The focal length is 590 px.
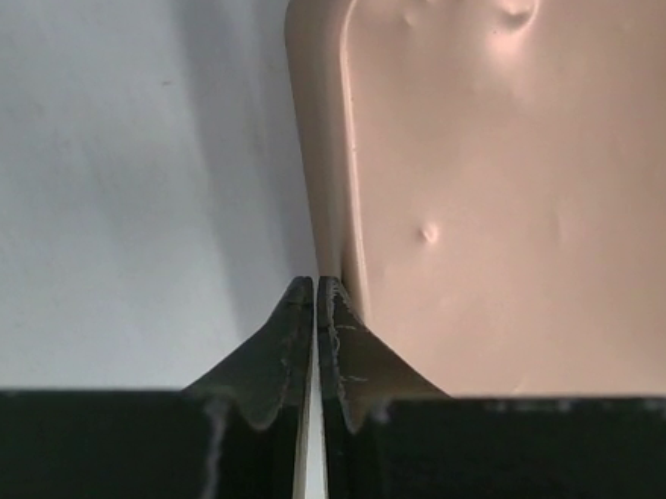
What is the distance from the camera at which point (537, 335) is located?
0.170 m

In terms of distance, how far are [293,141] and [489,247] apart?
7.1 centimetres

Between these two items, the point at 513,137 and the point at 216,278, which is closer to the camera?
the point at 513,137

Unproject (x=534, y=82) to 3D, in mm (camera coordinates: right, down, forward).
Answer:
(51, -42, 147)

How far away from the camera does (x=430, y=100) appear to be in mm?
140

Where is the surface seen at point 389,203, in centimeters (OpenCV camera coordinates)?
(1.4, -1.1, 14.3)

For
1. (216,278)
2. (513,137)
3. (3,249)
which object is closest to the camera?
(513,137)

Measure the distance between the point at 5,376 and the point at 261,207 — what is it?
0.313ft

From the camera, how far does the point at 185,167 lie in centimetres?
18.0

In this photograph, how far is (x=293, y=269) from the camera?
20.3 cm

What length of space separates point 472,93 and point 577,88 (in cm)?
3.0

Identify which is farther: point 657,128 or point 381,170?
point 657,128

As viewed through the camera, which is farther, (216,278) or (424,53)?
(216,278)

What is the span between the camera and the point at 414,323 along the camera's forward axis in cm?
15.5

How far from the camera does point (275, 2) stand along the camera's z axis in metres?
0.173

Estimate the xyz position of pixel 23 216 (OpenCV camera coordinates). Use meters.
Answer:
(-0.090, -0.010, 0.169)

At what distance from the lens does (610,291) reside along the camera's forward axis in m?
0.174

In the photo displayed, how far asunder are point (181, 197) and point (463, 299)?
3.54 inches

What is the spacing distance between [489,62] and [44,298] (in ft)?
0.473

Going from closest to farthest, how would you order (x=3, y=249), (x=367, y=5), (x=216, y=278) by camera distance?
(x=367, y=5) → (x=3, y=249) → (x=216, y=278)

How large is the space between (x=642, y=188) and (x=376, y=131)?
0.083m

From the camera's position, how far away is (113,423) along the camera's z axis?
0.110 ft

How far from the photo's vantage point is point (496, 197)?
15.3cm
